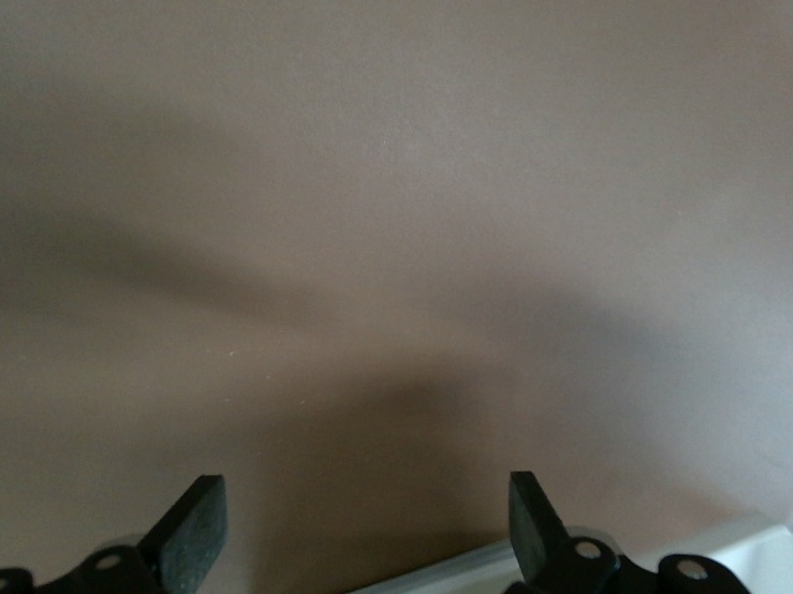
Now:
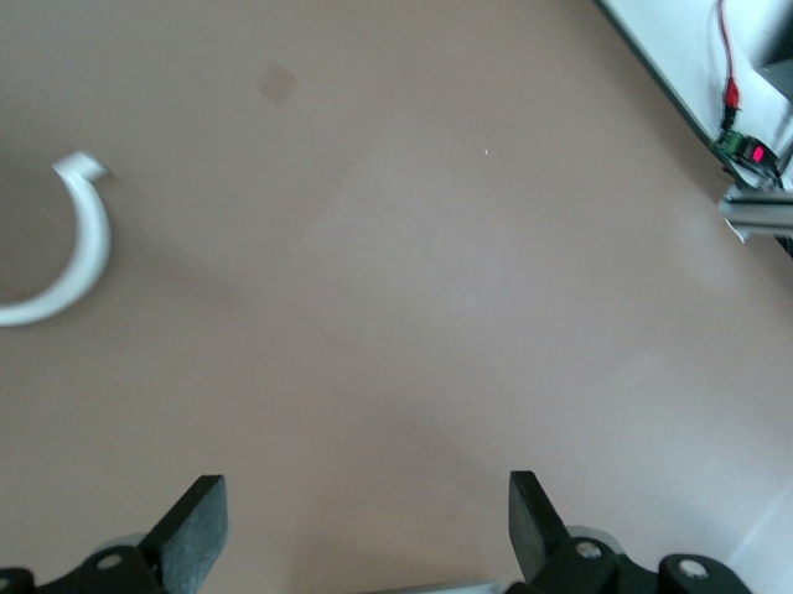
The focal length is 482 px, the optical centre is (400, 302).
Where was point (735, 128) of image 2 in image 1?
out of view
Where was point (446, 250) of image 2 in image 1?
[350, 66]
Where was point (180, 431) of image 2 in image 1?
[6, 450]
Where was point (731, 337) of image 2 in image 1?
out of view
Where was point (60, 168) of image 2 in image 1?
out of view
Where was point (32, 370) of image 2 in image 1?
out of view
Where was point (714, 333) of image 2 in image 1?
out of view
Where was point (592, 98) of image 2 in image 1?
out of view
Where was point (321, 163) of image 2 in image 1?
out of view
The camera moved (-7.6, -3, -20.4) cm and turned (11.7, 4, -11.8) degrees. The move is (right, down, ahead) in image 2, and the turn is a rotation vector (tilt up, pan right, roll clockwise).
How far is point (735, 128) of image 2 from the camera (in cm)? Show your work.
In image 1: out of view, so can't triangulate
Depth ≈ 56.7 cm
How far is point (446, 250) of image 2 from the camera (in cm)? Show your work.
In image 1: (350, 66)
Lens distortion: small
With the camera's turn undone = (350, 66) rotated by (-11.7, -4, 11.8) degrees = (357, 169)
Disparity in x = 357 - 446 = -89 px
Pixels from centre = 357 - 400 = -43 px
Depth = (focal length * move right - pixels from centre * move ahead) / disparity = (482 * (-7.6) - (-43) * (-20.4)) / (-89) = (-3663.2 - 877.2) / (-89) = -4540.4 / (-89) = 51.0 cm
